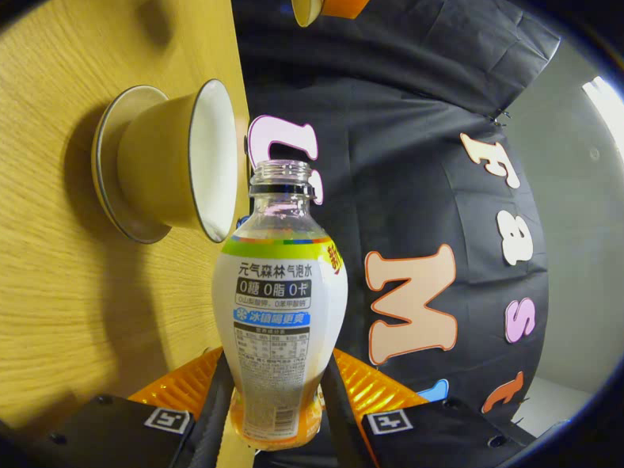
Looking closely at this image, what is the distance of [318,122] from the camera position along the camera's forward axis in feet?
2.839

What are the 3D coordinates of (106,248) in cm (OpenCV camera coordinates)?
(-12.5, 0.9, 11.8)

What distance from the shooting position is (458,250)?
31.74 inches

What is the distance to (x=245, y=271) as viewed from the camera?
0.295 feet

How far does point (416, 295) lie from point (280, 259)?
74.8 cm

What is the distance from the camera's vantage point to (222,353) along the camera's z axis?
11.8 centimetres

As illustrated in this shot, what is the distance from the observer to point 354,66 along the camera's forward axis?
0.712 metres

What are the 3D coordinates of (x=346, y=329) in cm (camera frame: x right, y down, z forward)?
(10.9, 31.7, 70.4)

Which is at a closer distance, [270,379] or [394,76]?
[270,379]

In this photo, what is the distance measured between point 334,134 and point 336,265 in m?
0.912

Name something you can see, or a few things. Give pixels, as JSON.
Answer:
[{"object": "water bottle", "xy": [279, 312]}]

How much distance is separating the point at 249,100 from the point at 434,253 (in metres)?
0.881

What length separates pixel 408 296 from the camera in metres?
0.724

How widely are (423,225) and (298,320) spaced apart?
2.772ft

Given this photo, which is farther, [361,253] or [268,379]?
[361,253]

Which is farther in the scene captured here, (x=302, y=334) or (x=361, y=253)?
(x=361, y=253)

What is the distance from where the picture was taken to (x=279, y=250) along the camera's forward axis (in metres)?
0.092

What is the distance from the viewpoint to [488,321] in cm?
73.1
